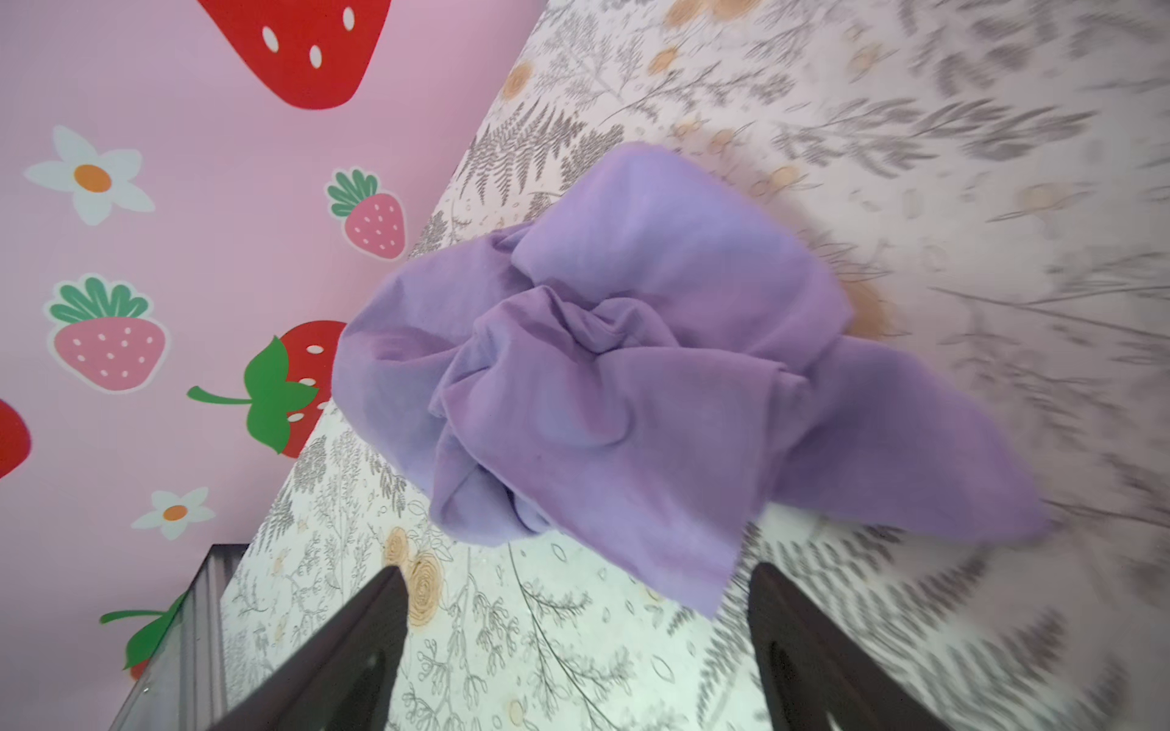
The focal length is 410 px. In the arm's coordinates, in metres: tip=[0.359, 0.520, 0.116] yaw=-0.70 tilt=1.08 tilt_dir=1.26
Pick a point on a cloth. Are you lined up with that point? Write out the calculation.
Cloth: pixel (607, 374)
Going straight down, the gripper lands at: (691, 587)
Gap right in the image ≈ -0.019 m
Gap up in the image ≈ 0.077 m
Image right, in the arm's axes = (cos(yaw), sin(yaw)) = (cos(-0.70), sin(-0.70)) = (0.765, -0.644)
Image up, in the arm's axes = (-sin(yaw), cos(yaw)) = (0.644, 0.765)
Move = gap right × image right + gap up × image up = -0.019 × (0.765, -0.644) + 0.077 × (0.644, 0.765) = (0.035, 0.071) m
New position = tip + move = (0.359, 0.520) + (0.035, 0.071) = (0.394, 0.591) m
Distance to move = √(0.035² + 0.071²) = 0.079 m
Lined up (within 0.02 m)? 0.079 ≥ 0.02, so no
